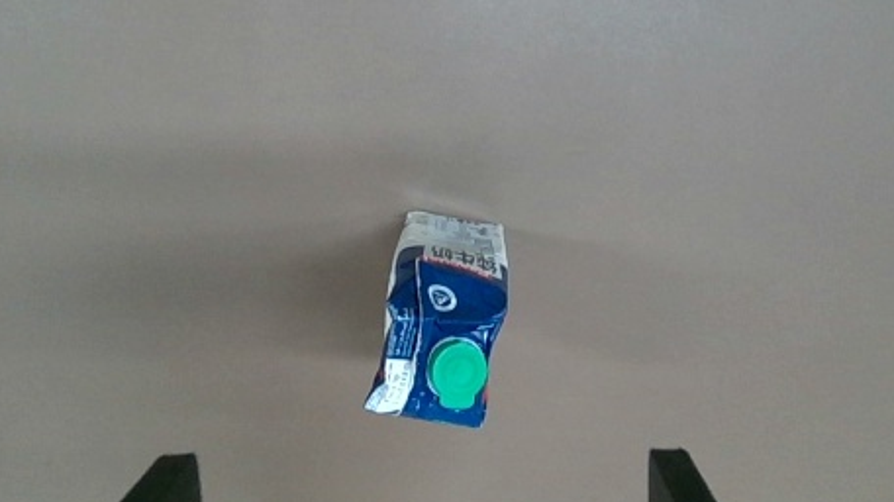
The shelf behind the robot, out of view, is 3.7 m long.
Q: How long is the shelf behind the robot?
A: The shelf behind the robot is 3.7 m long.
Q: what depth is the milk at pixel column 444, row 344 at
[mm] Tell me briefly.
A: That's 412 millimetres.
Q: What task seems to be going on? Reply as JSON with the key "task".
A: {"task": "reaching to pick up the carton"}
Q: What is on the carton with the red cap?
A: The carton's cap is actually green, and the carton has a blue and white design with Chinese characters.
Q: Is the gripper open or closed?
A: The gripper is open, with its two fingers wide apart.
